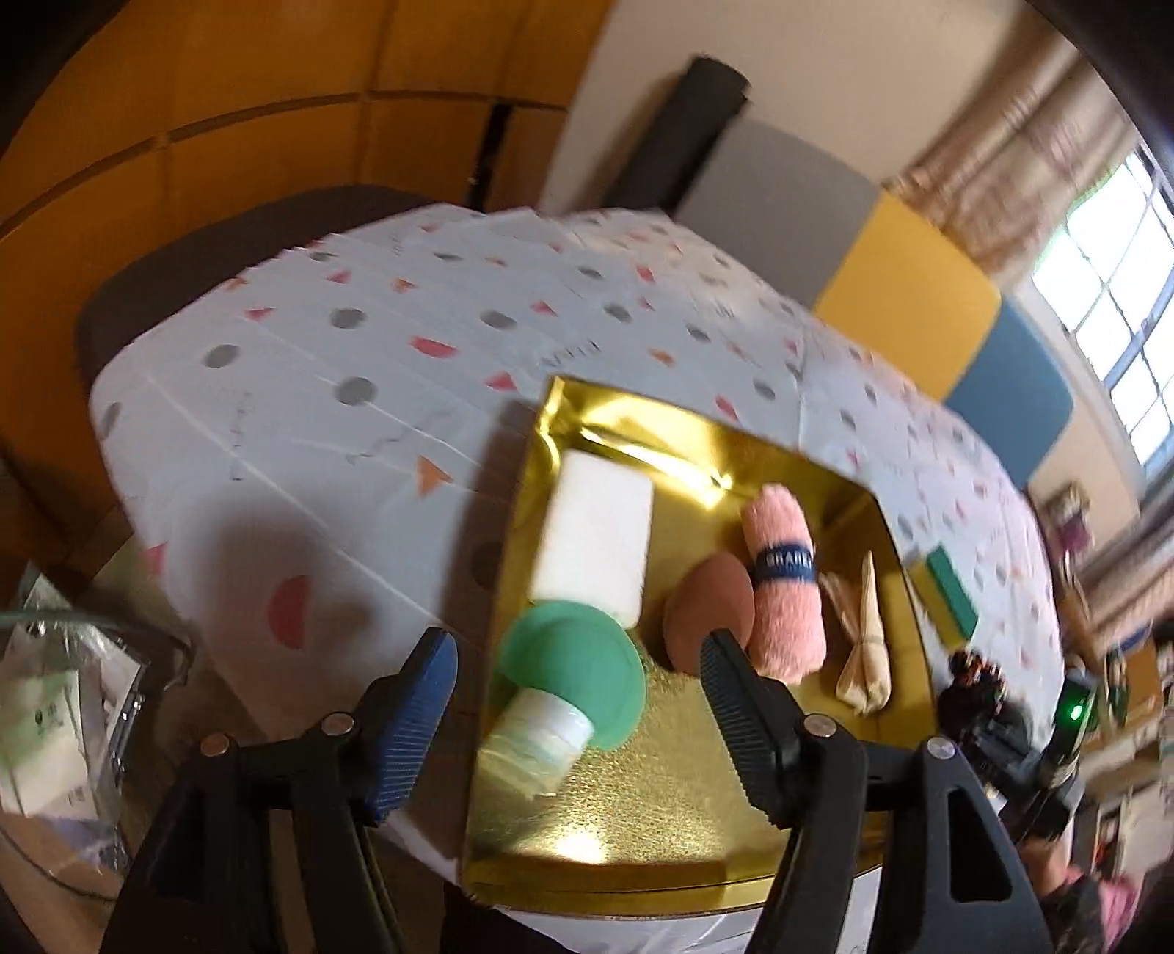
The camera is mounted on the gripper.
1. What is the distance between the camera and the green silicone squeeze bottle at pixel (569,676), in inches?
7.1 in
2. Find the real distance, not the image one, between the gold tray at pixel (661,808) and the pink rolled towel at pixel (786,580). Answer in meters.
0.145 m
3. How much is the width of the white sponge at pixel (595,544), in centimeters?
5.9 cm
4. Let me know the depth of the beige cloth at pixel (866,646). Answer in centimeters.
23.7 cm
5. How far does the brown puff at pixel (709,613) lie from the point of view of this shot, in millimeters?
212 mm
